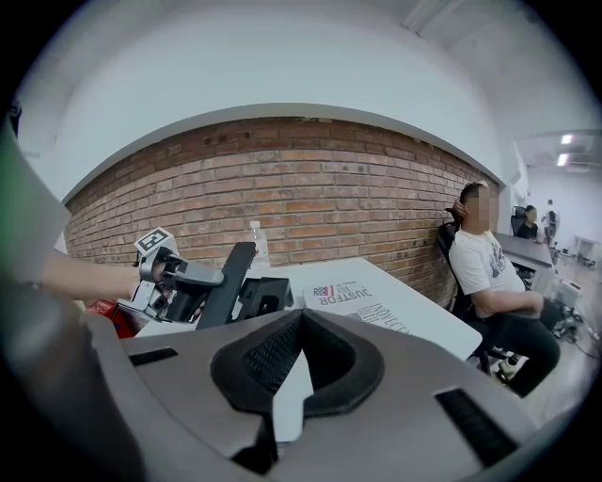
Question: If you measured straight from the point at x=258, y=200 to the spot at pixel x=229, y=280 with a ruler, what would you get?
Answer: 0.472 m.

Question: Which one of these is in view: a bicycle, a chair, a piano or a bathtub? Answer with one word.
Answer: Chair

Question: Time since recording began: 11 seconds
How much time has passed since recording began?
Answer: 11 seconds

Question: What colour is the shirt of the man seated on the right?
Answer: White

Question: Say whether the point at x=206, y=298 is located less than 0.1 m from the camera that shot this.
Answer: No.

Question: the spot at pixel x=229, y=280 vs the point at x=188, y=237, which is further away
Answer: The point at x=188, y=237.

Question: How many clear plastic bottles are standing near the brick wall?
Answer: There is one clear plastic bottle.

